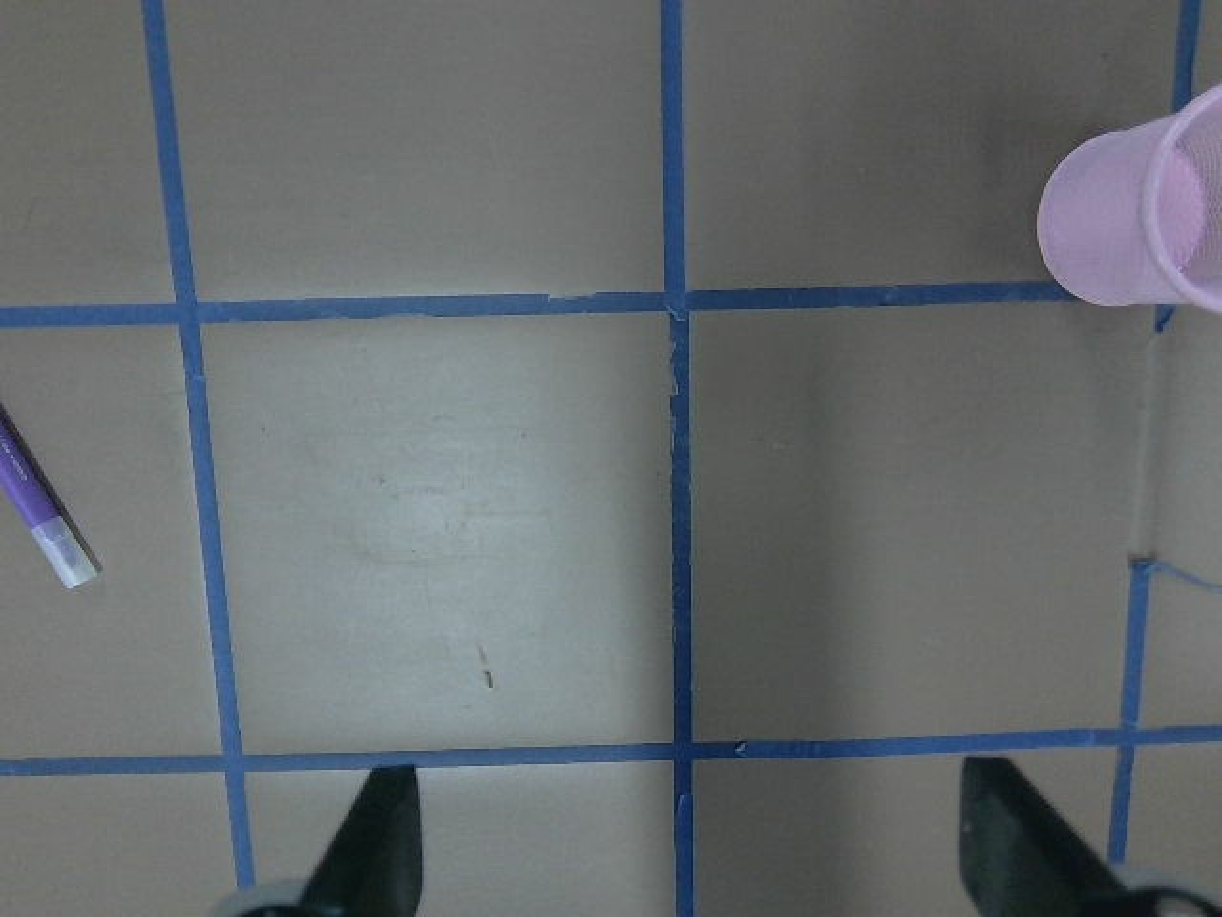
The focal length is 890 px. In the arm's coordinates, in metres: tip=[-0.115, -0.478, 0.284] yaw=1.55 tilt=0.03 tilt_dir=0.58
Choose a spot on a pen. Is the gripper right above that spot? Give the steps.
Pen: pixel (35, 507)
Spot straight below the gripper: (634, 494)
Error right in the image ≈ -0.299 m
Error up in the image ≈ 0.002 m
Image right, in the arm's axes = (cos(yaw), sin(yaw)) = (cos(1.55), sin(1.55)) = (0.021, 1.000)
Image up, in the arm's axes = (-sin(yaw), cos(yaw)) = (-1.000, 0.021)
Move = error right · image right + error up · image up = -0.299 · (0.021, 1.000) + 0.002 · (-1.000, 0.021) = (-0.008, -0.299) m
Goal = tip + move = (-0.115, -0.478) + (-0.008, -0.299) = (-0.123, -0.777) m
Distance to move = √((-0.008)² + (-0.299)²) = 0.299 m
Lined up (within 0.02 m)? 0.299 ≥ 0.02, so no
